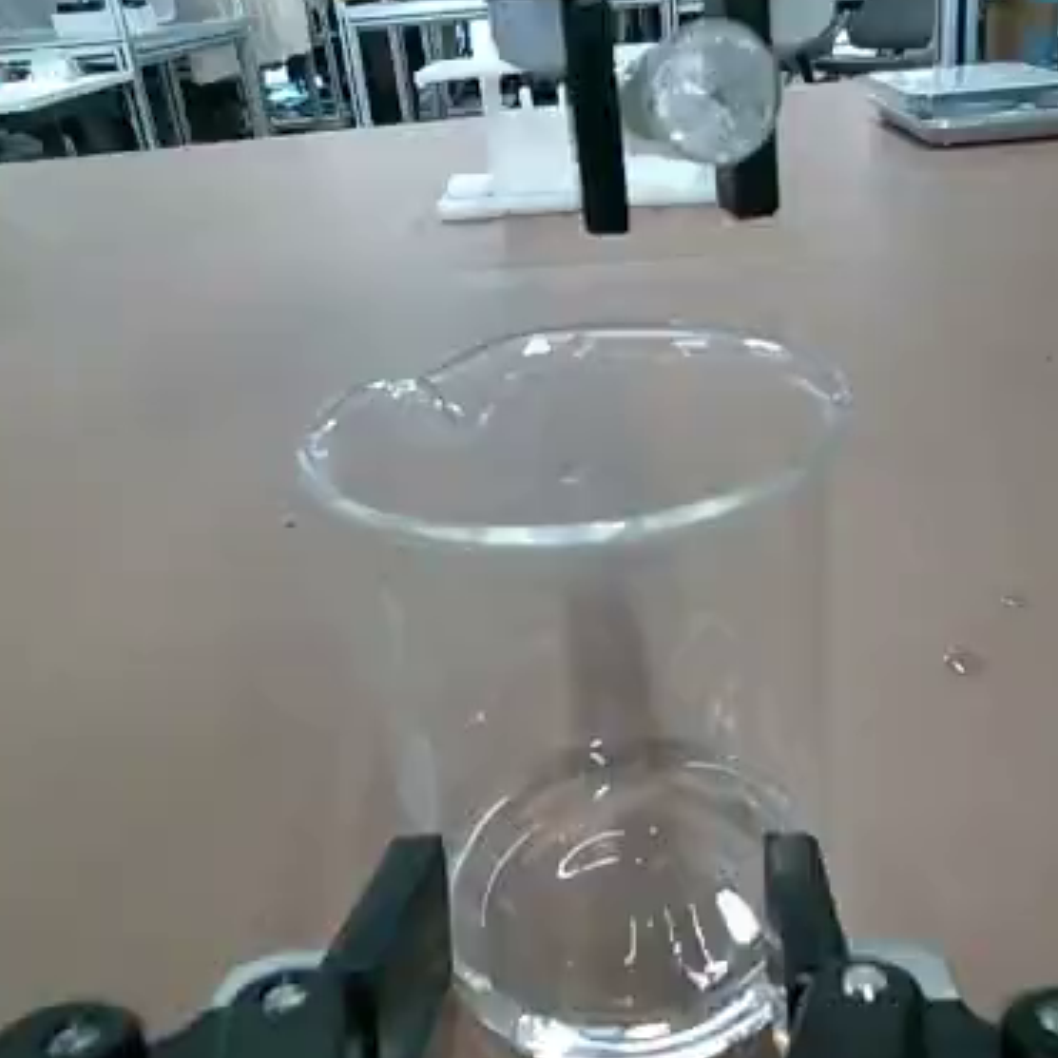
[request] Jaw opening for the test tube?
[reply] 34 millimetres or so.
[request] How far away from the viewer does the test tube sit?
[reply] Somewhere near 240 millimetres.
